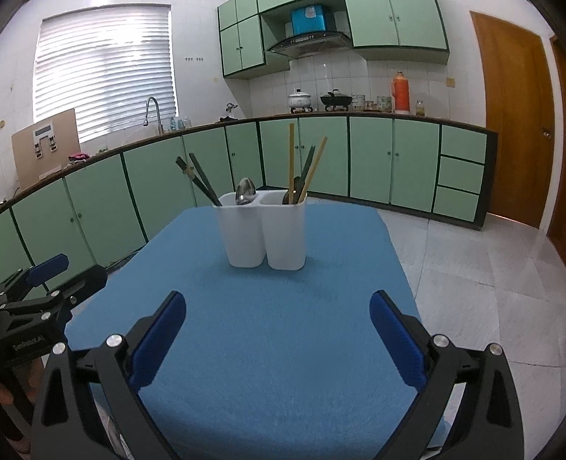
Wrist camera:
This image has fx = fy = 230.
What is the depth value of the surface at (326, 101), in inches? ~70.5in
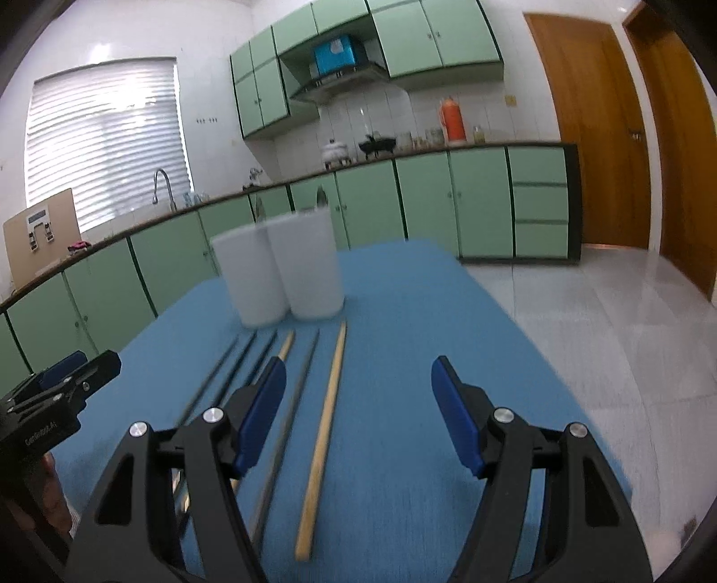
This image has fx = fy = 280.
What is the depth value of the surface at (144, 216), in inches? ~59.0in
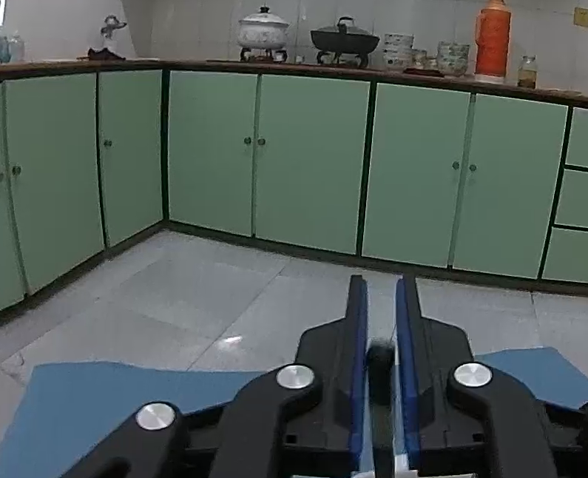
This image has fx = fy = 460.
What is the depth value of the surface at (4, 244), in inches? ~48.5in
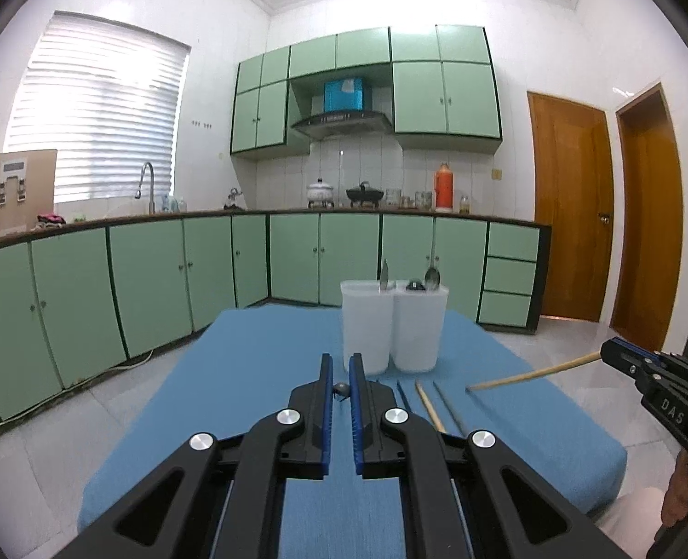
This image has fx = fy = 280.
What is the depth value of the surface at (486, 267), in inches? ~66.5in
